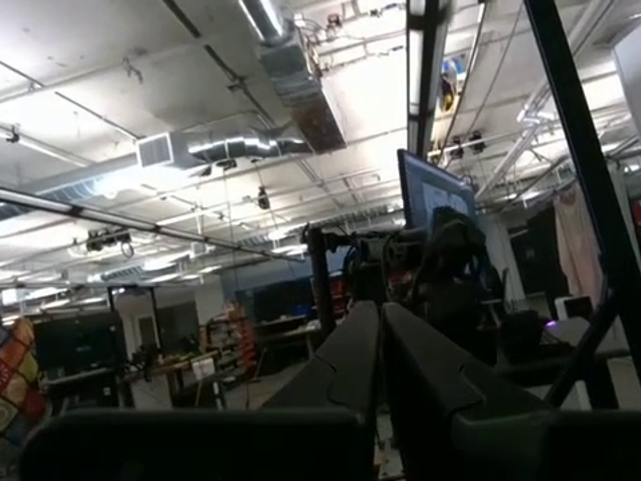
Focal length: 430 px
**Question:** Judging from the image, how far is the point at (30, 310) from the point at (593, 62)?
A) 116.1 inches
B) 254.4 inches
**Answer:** B) 254.4 inches

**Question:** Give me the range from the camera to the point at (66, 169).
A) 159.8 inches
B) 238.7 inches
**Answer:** A) 159.8 inches

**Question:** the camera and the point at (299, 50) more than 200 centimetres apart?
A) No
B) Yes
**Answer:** B) Yes

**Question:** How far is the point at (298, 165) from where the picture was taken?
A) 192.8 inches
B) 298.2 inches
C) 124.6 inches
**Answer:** A) 192.8 inches

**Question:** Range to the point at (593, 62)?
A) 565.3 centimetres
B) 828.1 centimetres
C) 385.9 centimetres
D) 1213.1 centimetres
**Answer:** C) 385.9 centimetres

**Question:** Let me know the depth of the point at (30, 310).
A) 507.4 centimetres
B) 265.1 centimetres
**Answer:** A) 507.4 centimetres

